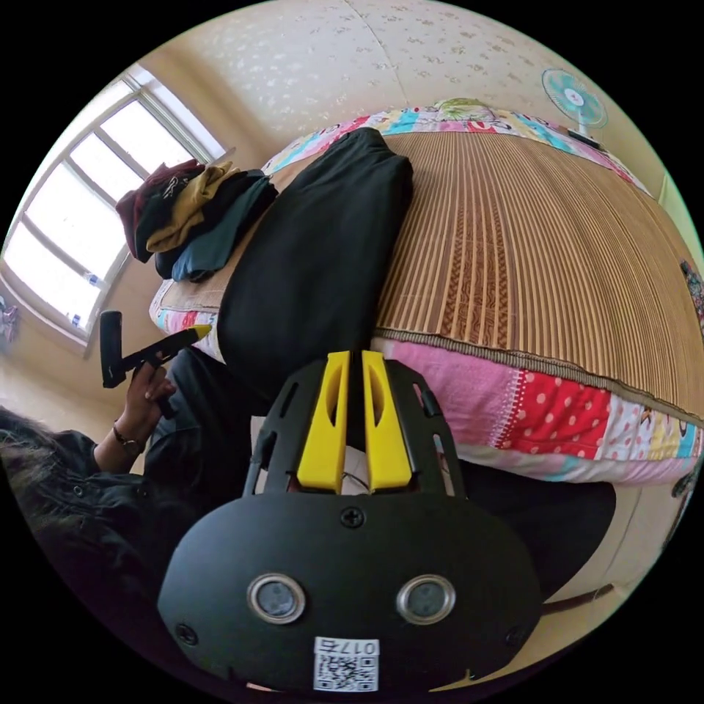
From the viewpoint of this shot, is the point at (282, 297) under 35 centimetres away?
yes
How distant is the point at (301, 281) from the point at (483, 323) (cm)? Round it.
approx. 23 centimetres
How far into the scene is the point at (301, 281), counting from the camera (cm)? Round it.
approx. 26 centimetres
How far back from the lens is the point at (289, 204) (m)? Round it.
approx. 0.39 metres
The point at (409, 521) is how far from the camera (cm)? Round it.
approx. 4 centimetres
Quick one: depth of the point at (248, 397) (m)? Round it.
approx. 0.47 metres
